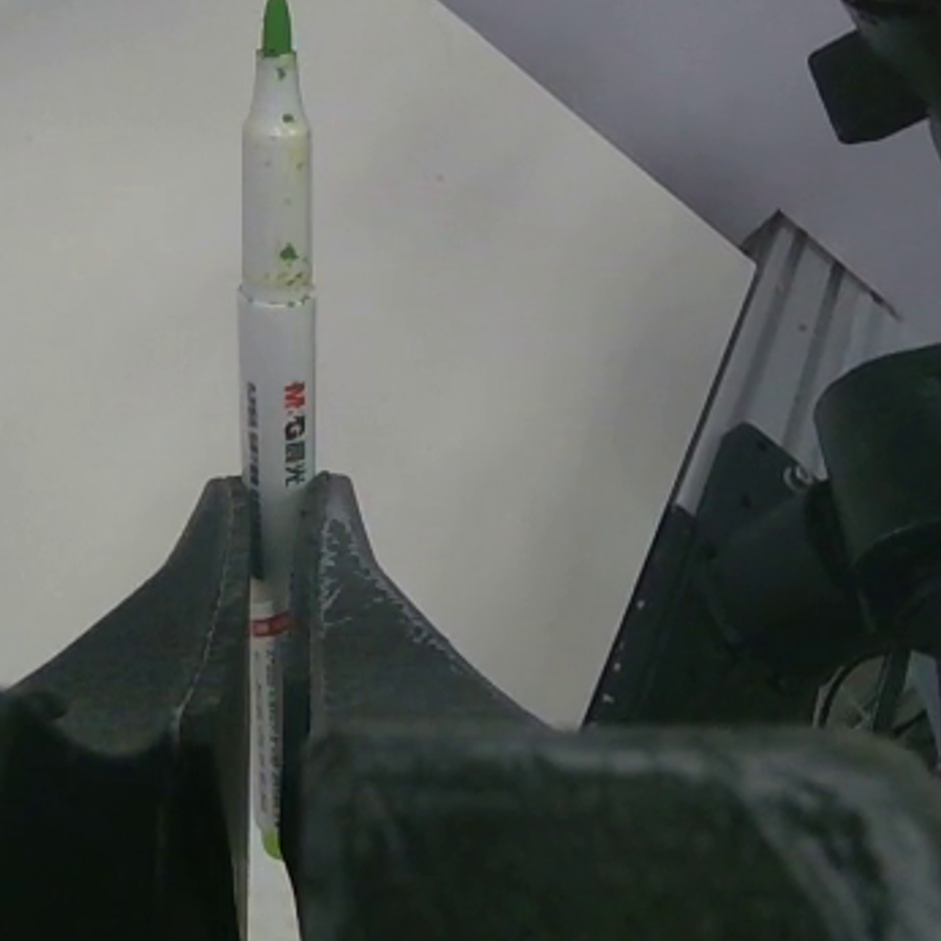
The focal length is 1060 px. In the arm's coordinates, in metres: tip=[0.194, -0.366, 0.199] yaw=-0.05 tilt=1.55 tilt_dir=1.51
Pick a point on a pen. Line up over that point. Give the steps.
Pen: at (278, 300)
Where the gripper would land: (284, 502)
Error right in the image ≈ -0.014 m
Error up in the image ≈ 0.008 m
Image right, in the arm's axes = (cos(yaw), sin(yaw)) = (cos(-0.05), sin(-0.05)) = (0.999, -0.050)
Image up, in the arm's axes = (-sin(yaw), cos(yaw)) = (0.050, 0.999)
Move = error right · image right + error up · image up = -0.014 · (0.999, -0.050) + 0.008 · (0.050, 0.999) = (-0.014, 0.009) m
New position = tip + move = (0.194, -0.366) + (-0.014, 0.009) = (0.180, -0.357) m
Distance to move = √((-0.014)² + 0.009²) = 0.017 m
Lined up to begin with (within 0.02 m)? 0.017 < 0.02, so yes
